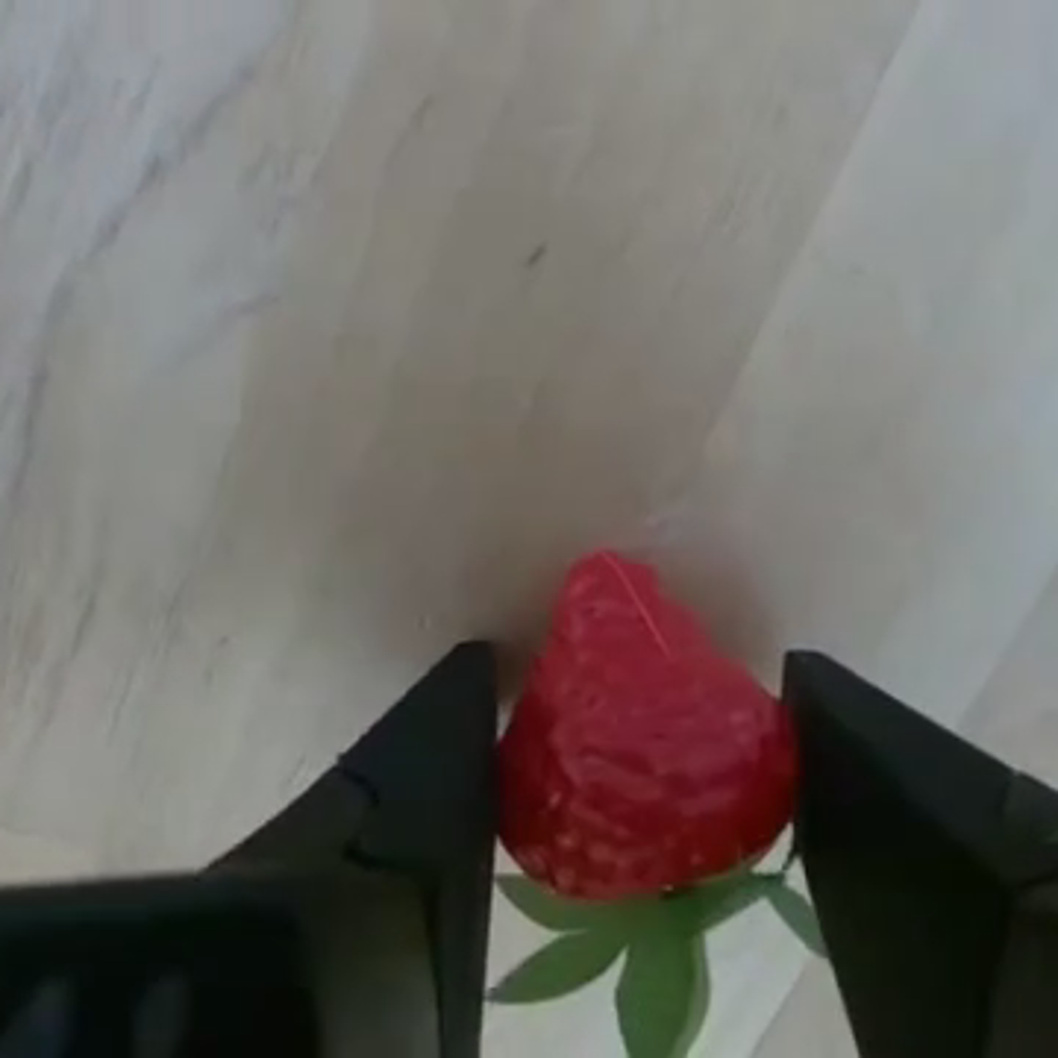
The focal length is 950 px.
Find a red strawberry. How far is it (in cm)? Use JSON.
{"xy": [645, 750], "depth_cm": 8.9}
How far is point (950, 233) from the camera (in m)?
0.095
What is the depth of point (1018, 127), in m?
0.092
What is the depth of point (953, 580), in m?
0.108
